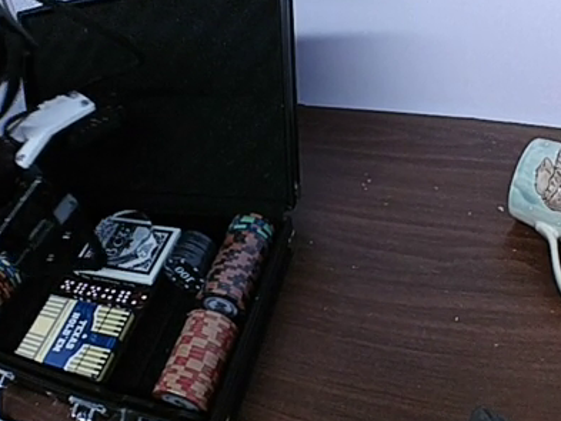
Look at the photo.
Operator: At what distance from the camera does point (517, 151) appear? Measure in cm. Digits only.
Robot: 48.5
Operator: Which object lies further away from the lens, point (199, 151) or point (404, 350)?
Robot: point (199, 151)
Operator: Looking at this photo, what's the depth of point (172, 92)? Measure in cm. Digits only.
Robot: 42.5
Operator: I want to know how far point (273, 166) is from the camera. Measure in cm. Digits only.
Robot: 42.3
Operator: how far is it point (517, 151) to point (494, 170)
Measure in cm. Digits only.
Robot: 4.6
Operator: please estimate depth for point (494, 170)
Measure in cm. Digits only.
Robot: 47.0
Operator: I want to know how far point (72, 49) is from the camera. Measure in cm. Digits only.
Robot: 43.9
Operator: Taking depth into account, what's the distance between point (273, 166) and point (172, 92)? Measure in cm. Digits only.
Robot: 11.6
